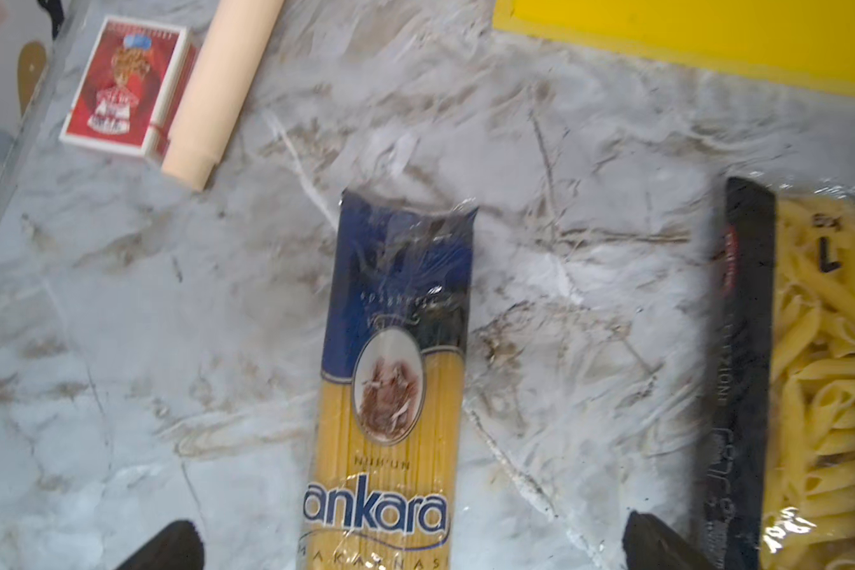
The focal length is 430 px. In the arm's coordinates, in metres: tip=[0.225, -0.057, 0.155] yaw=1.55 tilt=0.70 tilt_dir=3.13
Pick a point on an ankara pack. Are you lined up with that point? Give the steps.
Ankara pack: pixel (392, 376)
Going straight down, the gripper lands at: (411, 473)
Error right in the picture ≈ -0.009 m
Error up in the picture ≈ 0.044 m
Picture right, in the arm's axes = (cos(yaw), sin(yaw)) = (cos(1.55), sin(1.55)) = (0.021, 1.000)
Picture up, in the arm's axes = (-sin(yaw), cos(yaw)) = (-1.000, 0.021)
Move = error right × picture right + error up × picture up = -0.009 × (0.021, 1.000) + 0.044 × (-1.000, 0.021) = (-0.044, -0.008) m
New position = tip + move = (0.225, -0.057) + (-0.044, -0.008) = (0.181, -0.065) m
Distance to move = √((-0.044)² + (-0.008)²) = 0.045 m
Lined up (within 0.02 m)? 0.045 ≥ 0.02, so no
